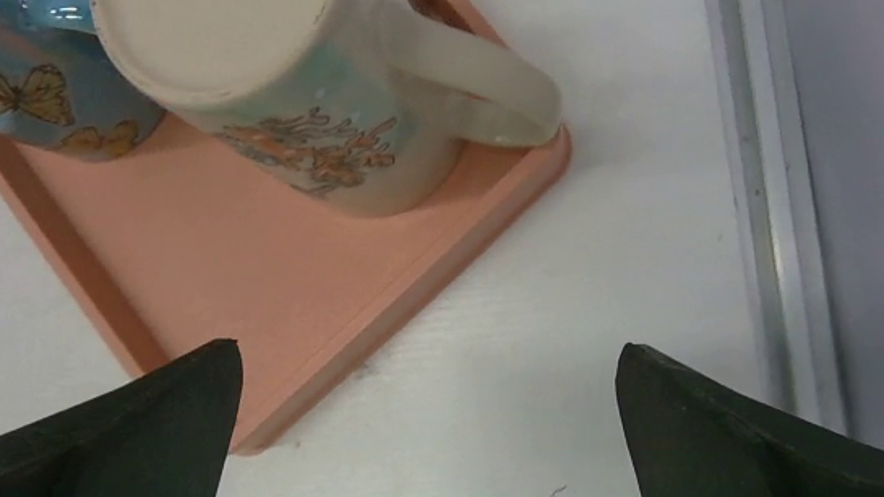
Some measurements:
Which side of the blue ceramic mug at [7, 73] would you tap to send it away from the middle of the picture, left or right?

Right.

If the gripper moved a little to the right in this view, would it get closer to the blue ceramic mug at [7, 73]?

No.

